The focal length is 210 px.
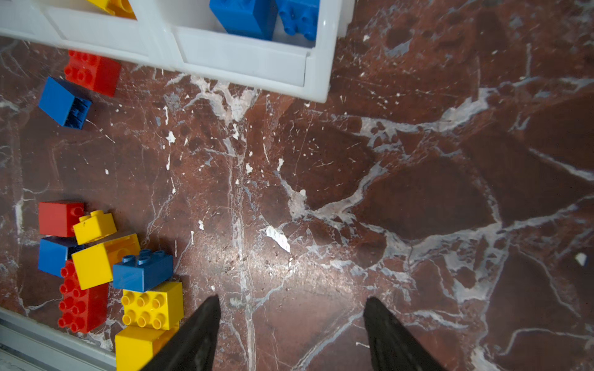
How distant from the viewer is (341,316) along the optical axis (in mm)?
169

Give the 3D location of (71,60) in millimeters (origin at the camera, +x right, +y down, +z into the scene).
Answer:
(-205, -112, 196)

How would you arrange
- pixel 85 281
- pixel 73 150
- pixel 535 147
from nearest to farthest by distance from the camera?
pixel 535 147 < pixel 85 281 < pixel 73 150

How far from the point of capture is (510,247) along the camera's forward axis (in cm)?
14.3

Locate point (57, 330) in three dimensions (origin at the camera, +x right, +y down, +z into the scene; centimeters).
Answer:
(-26.8, 15.5, 24.0)

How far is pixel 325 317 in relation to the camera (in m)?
0.172

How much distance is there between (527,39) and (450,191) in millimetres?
102

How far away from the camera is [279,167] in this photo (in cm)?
17.5

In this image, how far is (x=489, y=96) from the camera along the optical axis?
141 mm

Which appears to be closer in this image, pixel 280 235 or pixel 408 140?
pixel 408 140

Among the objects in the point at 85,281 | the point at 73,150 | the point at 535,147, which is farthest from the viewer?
the point at 73,150

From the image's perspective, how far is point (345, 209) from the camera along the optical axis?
0.541 ft

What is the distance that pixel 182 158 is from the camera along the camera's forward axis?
0.638ft

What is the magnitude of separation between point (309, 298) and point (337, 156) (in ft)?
0.365

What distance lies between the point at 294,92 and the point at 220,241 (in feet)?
0.440

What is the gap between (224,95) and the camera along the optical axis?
7.19 inches

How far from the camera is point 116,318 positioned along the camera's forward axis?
0.221 meters

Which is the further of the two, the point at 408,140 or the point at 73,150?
the point at 73,150

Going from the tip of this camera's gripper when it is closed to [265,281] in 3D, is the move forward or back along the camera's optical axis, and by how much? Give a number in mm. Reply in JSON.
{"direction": "forward", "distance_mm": 88}

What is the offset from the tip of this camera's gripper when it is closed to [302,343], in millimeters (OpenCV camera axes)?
(12, 74, 83)

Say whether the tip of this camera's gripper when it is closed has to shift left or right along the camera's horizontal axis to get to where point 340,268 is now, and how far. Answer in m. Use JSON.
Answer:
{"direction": "right", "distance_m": 0.042}

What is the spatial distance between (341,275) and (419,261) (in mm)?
59

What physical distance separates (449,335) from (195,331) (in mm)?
179

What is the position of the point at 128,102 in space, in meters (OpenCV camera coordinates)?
(-0.158, -0.078, 0.205)

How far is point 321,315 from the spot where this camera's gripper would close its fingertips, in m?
0.097

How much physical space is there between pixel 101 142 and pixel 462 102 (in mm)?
322

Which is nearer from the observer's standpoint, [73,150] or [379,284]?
[379,284]
